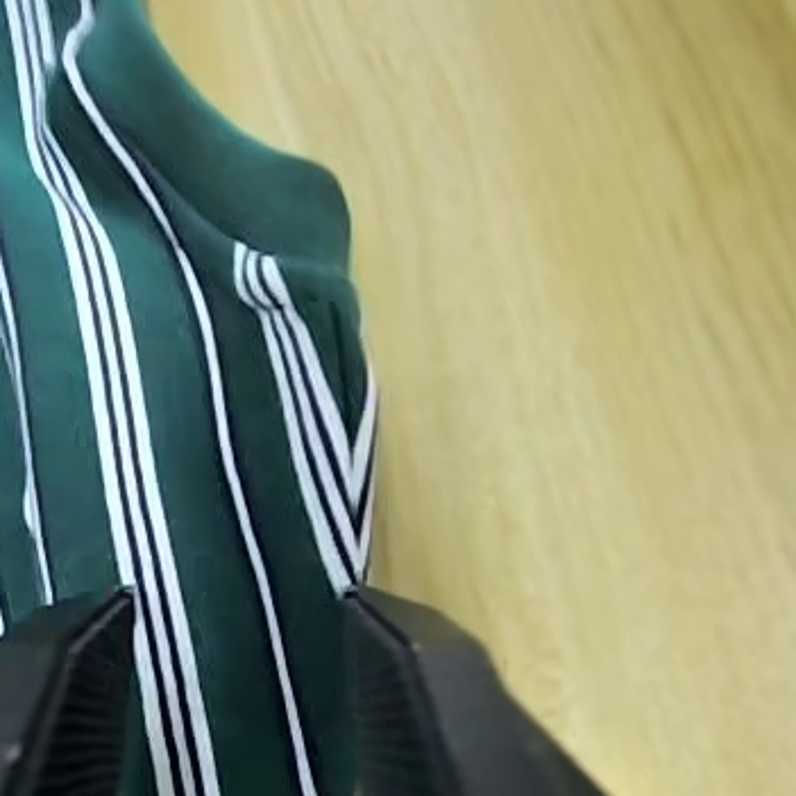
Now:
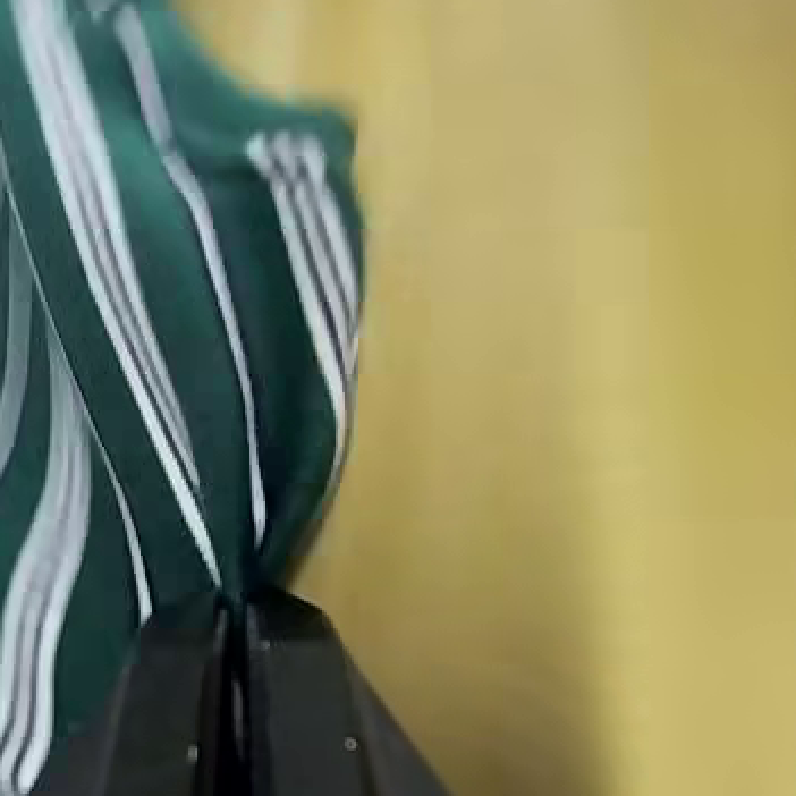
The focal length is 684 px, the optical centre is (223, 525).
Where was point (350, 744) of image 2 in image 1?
on the gripper
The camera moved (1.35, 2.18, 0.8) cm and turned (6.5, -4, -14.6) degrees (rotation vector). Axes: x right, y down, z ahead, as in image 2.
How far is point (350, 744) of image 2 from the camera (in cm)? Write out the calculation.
Same point in image 1: it moves with the camera, so can't triangulate
Depth ≈ 6.4 cm
